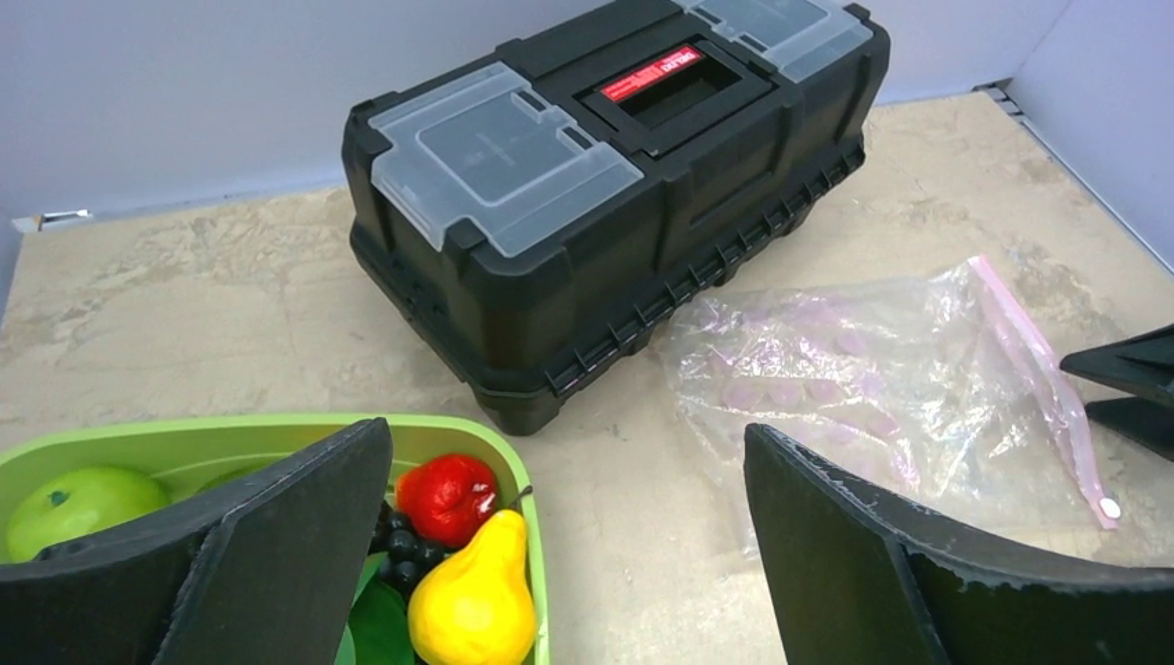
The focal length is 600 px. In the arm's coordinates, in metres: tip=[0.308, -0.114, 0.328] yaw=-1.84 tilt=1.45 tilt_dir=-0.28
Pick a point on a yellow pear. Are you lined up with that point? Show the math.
Yellow pear: at (471, 606)
Where the gripper would land if it went straight down: (553, 633)
Gap right in the image ≈ -0.044 m
Gap up in the image ≈ -0.004 m
Image right, in the arm's axes = (cos(yaw), sin(yaw)) = (cos(-1.84), sin(-1.84)) = (-0.266, -0.964)
Image up, in the arm's axes = (-sin(yaw), cos(yaw)) = (0.964, -0.266)
Move = gap right * image right + gap up * image up = -0.044 * (-0.266, -0.964) + (-0.004) * (0.964, -0.266) = (0.008, 0.043) m
Goal = tip + move = (0.308, -0.114) + (0.008, 0.043) = (0.316, -0.071) m
Length of the move = sqrt(0.008^2 + 0.043^2) = 0.044 m
Lined up (within 0.02 m)? 0.044 >= 0.02, so no
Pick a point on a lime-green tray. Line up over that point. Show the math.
Lime-green tray: at (188, 450)
Where the gripper would land if it went straight down: (553, 633)
Gap right in the image ≈ -0.251 m
Gap up in the image ≈ 0.100 m
Image right, in the arm's axes = (cos(yaw), sin(yaw)) = (cos(-1.84), sin(-1.84)) = (-0.266, -0.964)
Image up, in the arm's axes = (-sin(yaw), cos(yaw)) = (0.964, -0.266)
Move = gap right * image right + gap up * image up = -0.251 * (-0.266, -0.964) + 0.100 * (0.964, -0.266) = (0.163, 0.215) m
Goal = tip + move = (0.308, -0.114) + (0.163, 0.215) = (0.471, 0.101) m
Length of the move = sqrt(0.163^2 + 0.215^2) = 0.270 m
Lined up before moving (within 0.02 m)? 0.270 >= 0.02, so no
